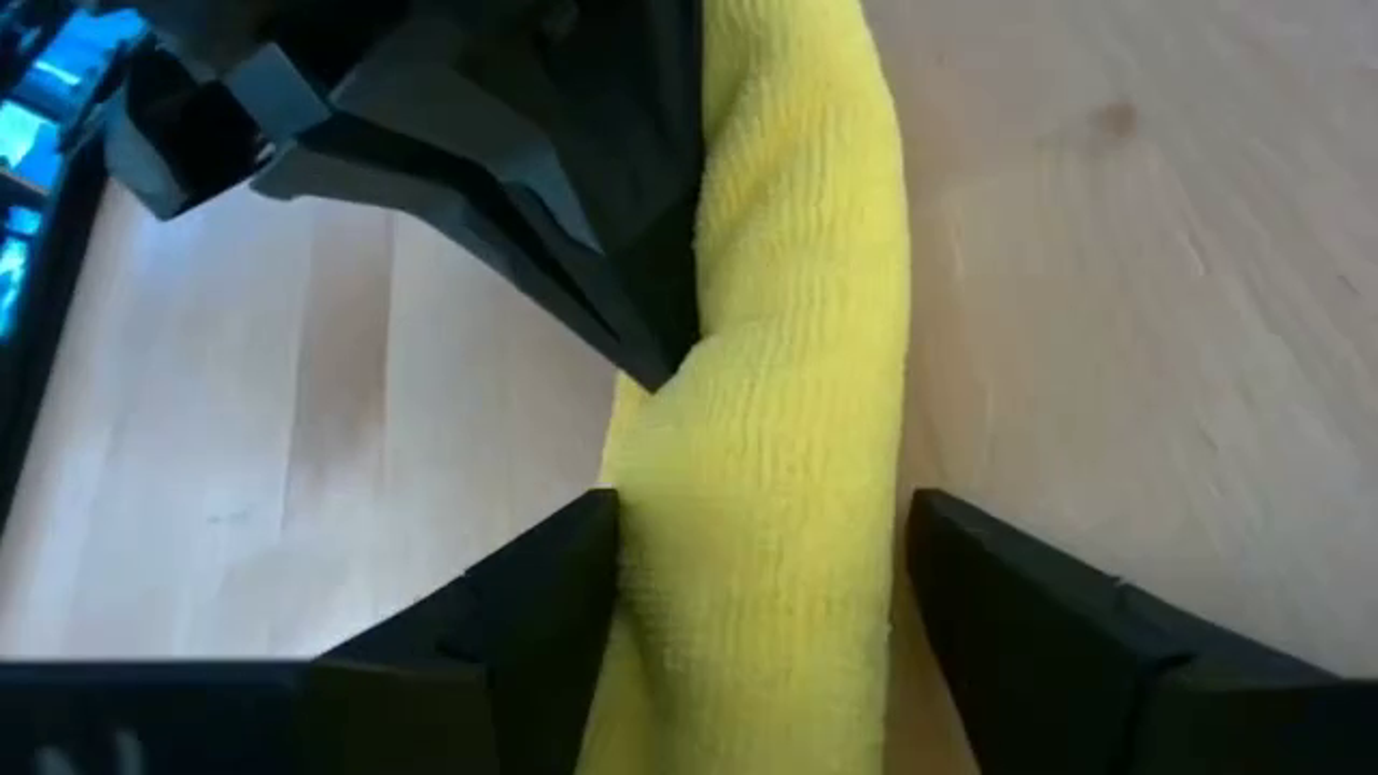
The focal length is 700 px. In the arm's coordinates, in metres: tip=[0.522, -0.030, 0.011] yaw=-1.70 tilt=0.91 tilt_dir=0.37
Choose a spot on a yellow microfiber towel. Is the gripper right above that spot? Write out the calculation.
Yellow microfiber towel: pixel (767, 410)
Where the gripper would land: (759, 515)
Error right in the image ≈ 0.009 m
Error up in the image ≈ 0.011 m
Image right, in the arm's axes = (cos(yaw), sin(yaw)) = (cos(-1.70), sin(-1.70)) = (-0.129, -0.992)
Image up, in the arm's axes = (-sin(yaw), cos(yaw)) = (0.992, -0.129)
Move = error right × image right + error up × image up = 0.009 × (-0.129, -0.992) + 0.011 × (0.992, -0.129) = (0.010, -0.010) m
Goal = tip + move = (0.522, -0.030) + (0.010, -0.010) = (0.532, -0.040) m
Distance to move = √(0.010² + (-0.010)²) = 0.014 m
Lined up (within 0.02 m)? 0.014 < 0.02, so yes
